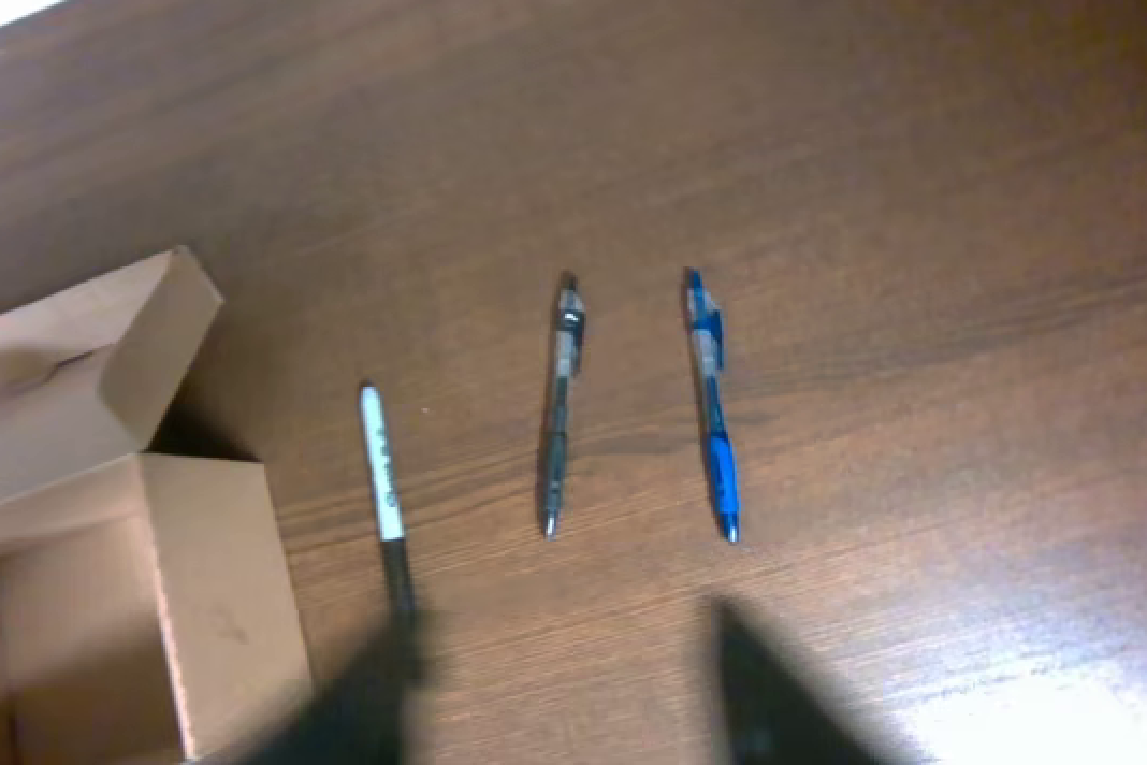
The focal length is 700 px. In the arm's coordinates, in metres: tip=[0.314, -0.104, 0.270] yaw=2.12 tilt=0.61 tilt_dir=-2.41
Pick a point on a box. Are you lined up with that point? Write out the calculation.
Box: at (93, 628)
Going straight down, the gripper lands at: (638, 534)
Error right in the picture ≈ -0.319 m
Error up in the picture ≈ -0.059 m
Picture right, in the arm's axes = (cos(yaw), sin(yaw)) = (cos(2.12), sin(2.12)) = (-0.522, 0.853)
Picture up, in the arm's axes = (-sin(yaw), cos(yaw)) = (-0.853, -0.522)
Move = error right * picture right + error up * picture up = -0.319 * (-0.522, 0.853) + (-0.059) * (-0.853, -0.522) = (0.217, -0.241) m
Target = tip + move = (0.314, -0.104) + (0.217, -0.241) = (0.531, -0.345) m
Distance to move = sqrt(0.217^2 + (-0.241)^2) = 0.324 m
Lined up (within 0.02 m)? 0.324 >= 0.02, so no
